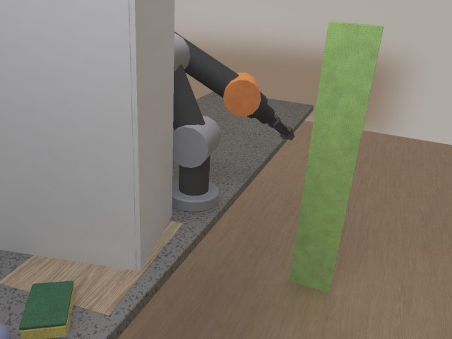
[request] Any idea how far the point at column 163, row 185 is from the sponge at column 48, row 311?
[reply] 35.3 cm
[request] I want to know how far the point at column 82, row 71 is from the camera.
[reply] 68.9 cm
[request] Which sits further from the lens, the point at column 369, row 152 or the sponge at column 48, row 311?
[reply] the point at column 369, row 152
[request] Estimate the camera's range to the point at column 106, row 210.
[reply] 78.8 cm
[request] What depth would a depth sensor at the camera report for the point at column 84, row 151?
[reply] 74.7 cm
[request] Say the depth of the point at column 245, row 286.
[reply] 219.6 cm
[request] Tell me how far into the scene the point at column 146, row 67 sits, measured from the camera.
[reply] 72.5 cm
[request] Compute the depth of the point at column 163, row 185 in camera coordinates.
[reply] 93.0 cm
